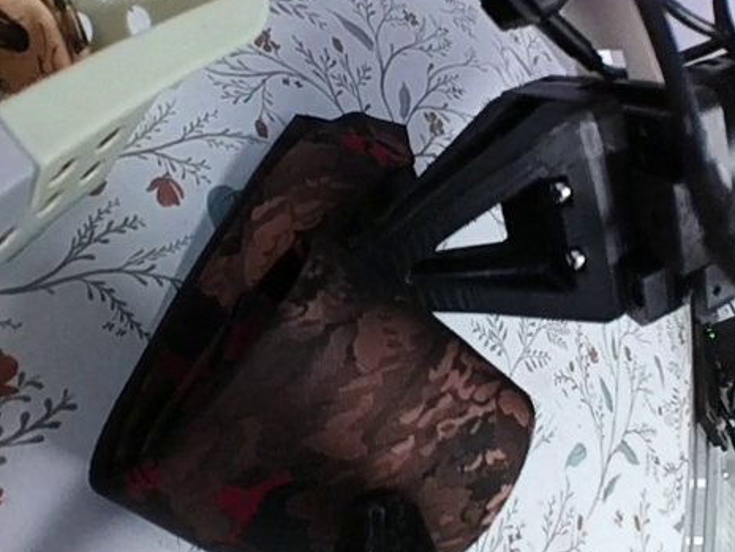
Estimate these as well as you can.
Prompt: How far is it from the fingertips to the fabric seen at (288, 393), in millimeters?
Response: 31 mm

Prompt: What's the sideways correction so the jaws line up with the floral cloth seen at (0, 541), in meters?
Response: 0.09 m to the left

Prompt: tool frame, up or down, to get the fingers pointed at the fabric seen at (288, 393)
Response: up

